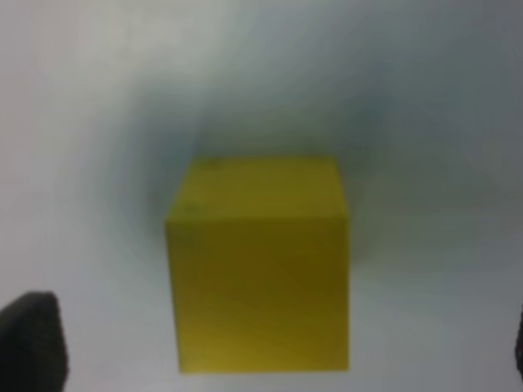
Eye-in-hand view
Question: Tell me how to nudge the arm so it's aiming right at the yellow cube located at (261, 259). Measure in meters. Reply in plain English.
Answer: Slide 0.005 metres left and 0.012 metres up.

